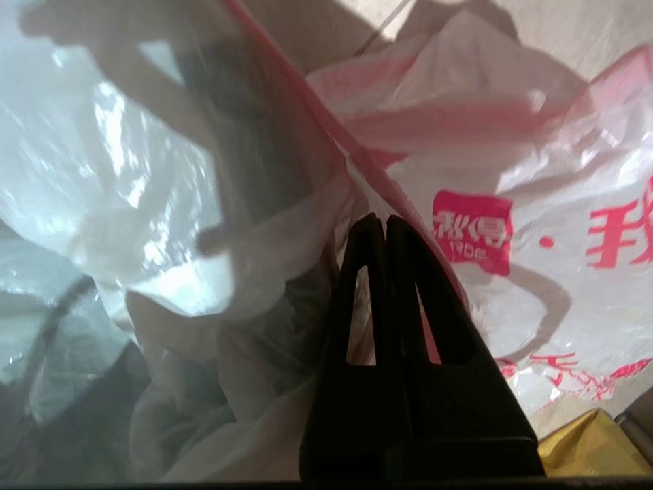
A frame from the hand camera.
[request] Can you tell how far the surface at column 646, row 451 is from the camera (centimeters)? Tell me briefly.
[reply] Approximately 48.0 centimeters.
[request] Can you tell how far the surface at column 630, row 439 is from the camera (centimeters)? Tell me briefly.
[reply] Approximately 49.1 centimeters.
[request] Can you tell how far the surface at column 580, row 441 is from the camera (centimeters)? Tell me briefly.
[reply] Approximately 48.2 centimeters.
[request] Can you tell how far the surface at column 591, row 420 is from the camera (centimeters)? Tell me briefly.
[reply] Approximately 49.4 centimeters.
[request] Can you tell how far the surface at column 631, row 457 is from the camera (centimeters)? Tell me briefly.
[reply] Approximately 44.2 centimeters.
[request] Can you tell how far the surface at column 651, row 385 is from the camera (centimeters)? Tell me briefly.
[reply] Approximately 48.1 centimeters.
[request] What's the distance between the surface at column 591, row 420 and the surface at column 646, row 451 (centimeters)? Tell me briefly.
[reply] Roughly 6.7 centimeters in a straight line.
